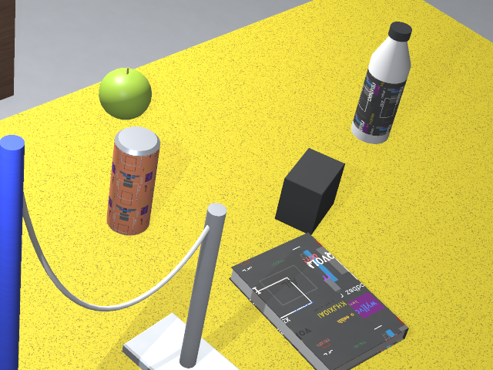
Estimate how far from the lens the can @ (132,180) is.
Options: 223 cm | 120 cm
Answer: 120 cm
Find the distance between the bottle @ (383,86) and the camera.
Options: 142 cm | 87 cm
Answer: 142 cm
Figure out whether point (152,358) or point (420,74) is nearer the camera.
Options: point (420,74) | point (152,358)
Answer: point (152,358)
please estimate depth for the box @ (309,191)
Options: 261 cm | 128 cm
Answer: 128 cm
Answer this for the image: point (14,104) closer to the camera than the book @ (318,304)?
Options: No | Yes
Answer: No
